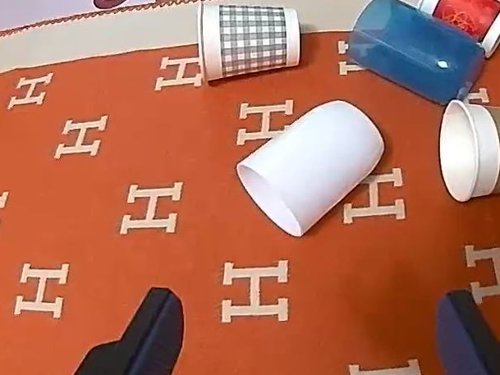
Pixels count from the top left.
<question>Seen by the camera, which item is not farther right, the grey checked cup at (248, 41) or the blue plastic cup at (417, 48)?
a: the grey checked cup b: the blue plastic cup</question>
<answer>a</answer>
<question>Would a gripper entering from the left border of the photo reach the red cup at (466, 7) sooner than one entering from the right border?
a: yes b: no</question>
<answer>b</answer>
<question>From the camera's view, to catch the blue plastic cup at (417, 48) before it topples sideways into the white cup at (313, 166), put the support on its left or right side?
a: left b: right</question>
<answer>a</answer>
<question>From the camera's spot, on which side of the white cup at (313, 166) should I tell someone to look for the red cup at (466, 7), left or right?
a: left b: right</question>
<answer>b</answer>
